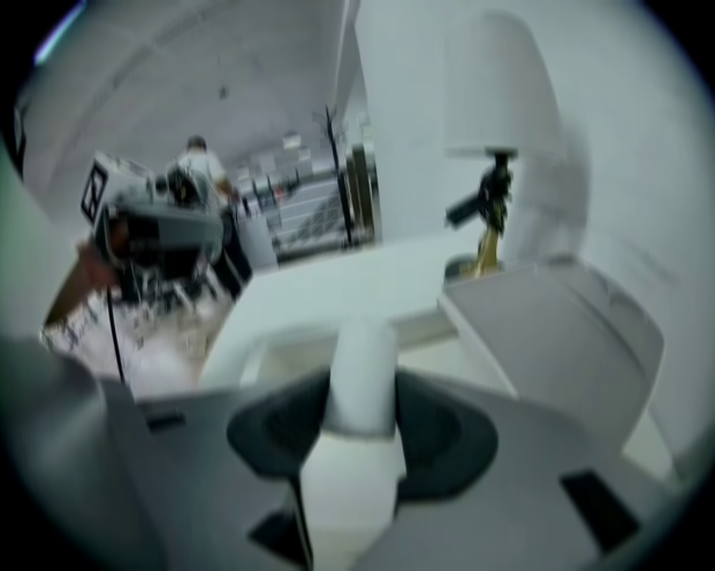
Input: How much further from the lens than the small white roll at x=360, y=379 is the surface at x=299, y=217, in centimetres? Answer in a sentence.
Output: The range offset of the surface at x=299, y=217 beyond the small white roll at x=360, y=379 is 246.5 cm.
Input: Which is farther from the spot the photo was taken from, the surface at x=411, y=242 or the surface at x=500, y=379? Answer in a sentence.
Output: Of the surface at x=411, y=242 and the surface at x=500, y=379, the more distant from the viewpoint is the surface at x=411, y=242.
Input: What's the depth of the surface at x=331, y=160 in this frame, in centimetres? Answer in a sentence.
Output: In this image, the depth of the surface at x=331, y=160 is roughly 509.4 cm.
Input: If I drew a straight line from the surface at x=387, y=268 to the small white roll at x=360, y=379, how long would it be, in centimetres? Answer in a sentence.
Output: The distance separating the surface at x=387, y=268 and the small white roll at x=360, y=379 is roughly 30.8 cm.
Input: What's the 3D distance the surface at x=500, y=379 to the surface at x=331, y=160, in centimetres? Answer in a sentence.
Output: In the real scene, the surface at x=500, y=379 and the surface at x=331, y=160 are separated by 666.7 cm, point to point.
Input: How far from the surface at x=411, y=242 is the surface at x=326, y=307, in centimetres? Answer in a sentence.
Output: Measured point to point, the surface at x=326, y=307 and the surface at x=411, y=242 are 31.4 cm apart.
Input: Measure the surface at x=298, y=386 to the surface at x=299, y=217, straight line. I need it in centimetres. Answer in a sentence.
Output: distance from the surface at x=298, y=386 to the surface at x=299, y=217 is roughly 286.4 cm
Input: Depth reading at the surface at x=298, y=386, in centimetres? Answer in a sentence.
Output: The surface at x=298, y=386 lies at roughly 7.6 cm from the camera.
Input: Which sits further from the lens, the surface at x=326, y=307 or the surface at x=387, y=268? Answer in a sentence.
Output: Looking at the surface at x=387, y=268 and the surface at x=326, y=307, the one further back is the surface at x=387, y=268.
